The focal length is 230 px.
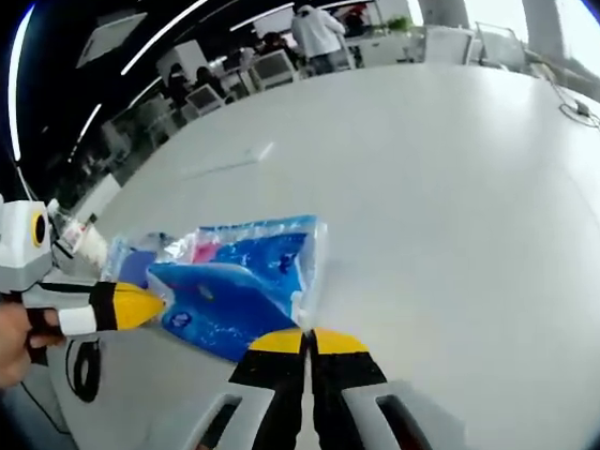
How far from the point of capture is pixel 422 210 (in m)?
0.17

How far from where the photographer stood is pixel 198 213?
292 mm

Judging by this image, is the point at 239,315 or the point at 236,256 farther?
the point at 236,256

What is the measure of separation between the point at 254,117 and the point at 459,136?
18.82 inches

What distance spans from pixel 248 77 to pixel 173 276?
3.88 m

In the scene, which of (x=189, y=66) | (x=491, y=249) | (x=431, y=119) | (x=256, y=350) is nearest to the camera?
(x=256, y=350)

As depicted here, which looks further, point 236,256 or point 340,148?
point 340,148

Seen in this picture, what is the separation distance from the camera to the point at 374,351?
0.12 metres

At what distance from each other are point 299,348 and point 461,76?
2.281 ft

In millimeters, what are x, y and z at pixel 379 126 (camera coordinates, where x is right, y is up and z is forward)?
(115, 143, 293)

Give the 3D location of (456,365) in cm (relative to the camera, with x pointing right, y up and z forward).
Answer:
(9.1, -8.2, 8.9)

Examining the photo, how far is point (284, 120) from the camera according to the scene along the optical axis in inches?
16.92

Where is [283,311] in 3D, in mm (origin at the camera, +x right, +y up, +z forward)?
(-9, -47, 116)

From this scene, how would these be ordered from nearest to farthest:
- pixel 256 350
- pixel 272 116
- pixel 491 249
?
pixel 256 350 < pixel 491 249 < pixel 272 116

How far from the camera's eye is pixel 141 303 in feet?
0.45

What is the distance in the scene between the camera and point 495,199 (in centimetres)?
14.9

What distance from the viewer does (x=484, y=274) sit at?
0.12 meters

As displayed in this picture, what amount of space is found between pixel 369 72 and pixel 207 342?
75.9 centimetres

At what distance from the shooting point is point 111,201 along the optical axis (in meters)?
0.63

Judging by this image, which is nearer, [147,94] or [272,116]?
[272,116]

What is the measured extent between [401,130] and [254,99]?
66.7 centimetres

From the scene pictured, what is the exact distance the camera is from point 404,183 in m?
0.20

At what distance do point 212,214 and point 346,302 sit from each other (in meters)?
0.20
